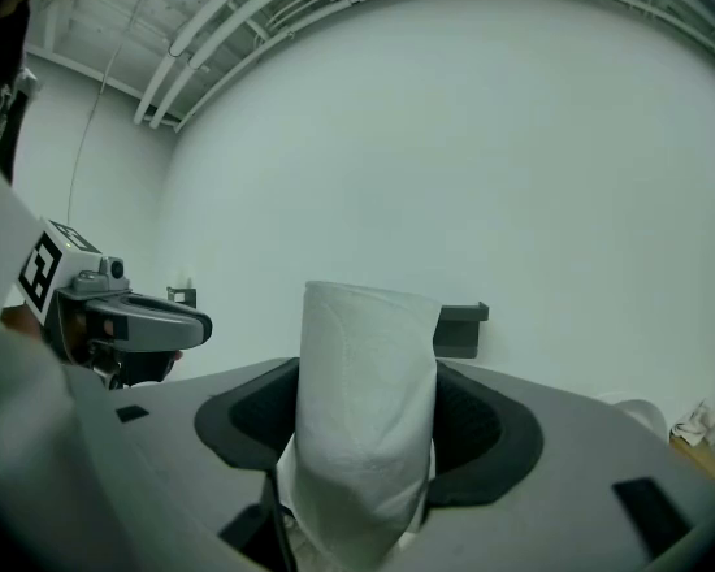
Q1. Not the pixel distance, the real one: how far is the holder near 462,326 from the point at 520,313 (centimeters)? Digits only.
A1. 12.3

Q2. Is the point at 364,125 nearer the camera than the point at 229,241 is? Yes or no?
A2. yes

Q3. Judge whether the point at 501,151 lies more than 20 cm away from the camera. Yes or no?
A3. yes

